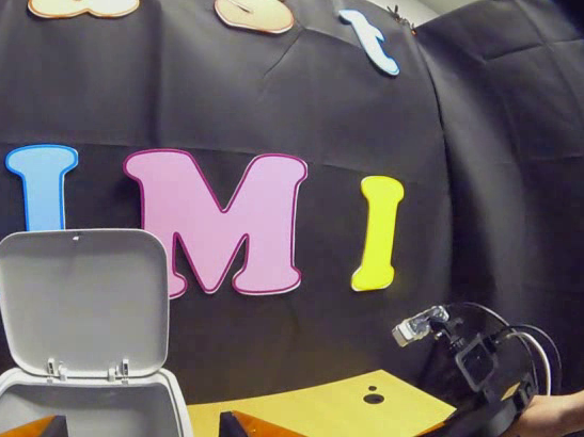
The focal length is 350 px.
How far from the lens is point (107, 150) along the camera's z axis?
0.515m

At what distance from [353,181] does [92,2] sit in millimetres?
696

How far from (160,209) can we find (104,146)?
0.164 meters

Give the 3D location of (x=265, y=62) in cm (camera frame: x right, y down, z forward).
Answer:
(-2.3, -37.0, 65.8)

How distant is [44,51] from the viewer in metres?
0.438

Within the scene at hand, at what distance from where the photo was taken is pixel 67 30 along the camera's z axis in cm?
45.5

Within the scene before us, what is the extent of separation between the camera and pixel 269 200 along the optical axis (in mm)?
667

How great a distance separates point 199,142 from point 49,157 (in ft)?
0.889

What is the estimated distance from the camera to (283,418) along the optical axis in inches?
25.85

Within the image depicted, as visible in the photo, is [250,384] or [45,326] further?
[250,384]

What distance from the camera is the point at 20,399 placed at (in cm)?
25.1

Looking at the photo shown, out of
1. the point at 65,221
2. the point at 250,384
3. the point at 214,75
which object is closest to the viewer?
the point at 65,221

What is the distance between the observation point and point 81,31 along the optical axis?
0.469m

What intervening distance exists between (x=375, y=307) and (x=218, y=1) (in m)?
0.894

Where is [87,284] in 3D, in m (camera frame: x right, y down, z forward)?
(-0.210, 0.078, 0.301)

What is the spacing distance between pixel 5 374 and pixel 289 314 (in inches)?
22.65

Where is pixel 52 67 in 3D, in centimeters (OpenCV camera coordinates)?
(-38.6, -33.4, 45.0)

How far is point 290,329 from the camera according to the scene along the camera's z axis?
0.736 metres

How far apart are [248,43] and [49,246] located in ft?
1.997

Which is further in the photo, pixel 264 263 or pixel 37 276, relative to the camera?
pixel 264 263

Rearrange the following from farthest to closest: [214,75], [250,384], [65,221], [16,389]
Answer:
[250,384] > [214,75] > [65,221] > [16,389]

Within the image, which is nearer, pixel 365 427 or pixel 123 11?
pixel 123 11

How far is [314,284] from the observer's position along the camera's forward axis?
744 millimetres
